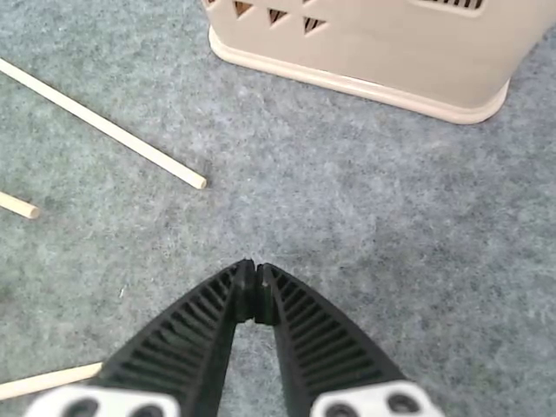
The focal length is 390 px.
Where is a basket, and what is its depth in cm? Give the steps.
Position in the image: (373, 61)
Opposite edges: (228, 62), (520, 62)
Size in the image = 520 - 228 = 292 px
Real size ≈ 12.8 cm
Distance = focal length · real size / size in the image = 390 · 12.8 / 292 = 17.1 cm
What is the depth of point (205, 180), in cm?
17.4
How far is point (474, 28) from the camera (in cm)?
13.3
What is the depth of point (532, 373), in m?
0.14
